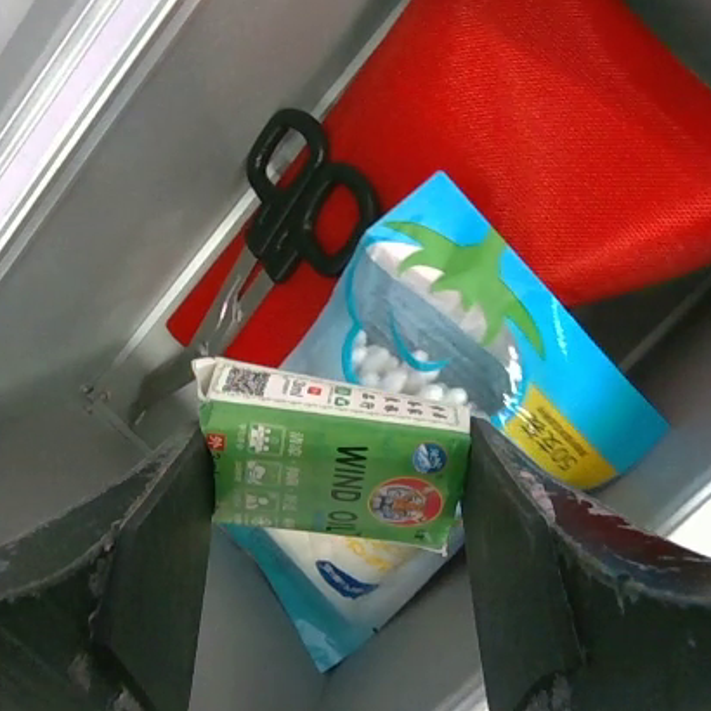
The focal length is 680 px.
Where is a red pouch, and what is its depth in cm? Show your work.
Pixel: (517, 78)
Edge pixels: (407, 9), (685, 272)
Size in the image = √((685 - 407)² + (272 - 9)²) = 383 px
Real size ≈ 11.2 cm
Depth = focal length · real size / size in the image = 680 · 11.2 / 383 = 19.9 cm
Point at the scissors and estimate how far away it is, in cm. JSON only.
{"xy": [281, 234], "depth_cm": 22.0}
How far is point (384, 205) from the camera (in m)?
0.200
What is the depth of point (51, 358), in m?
0.228
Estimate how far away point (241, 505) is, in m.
0.136
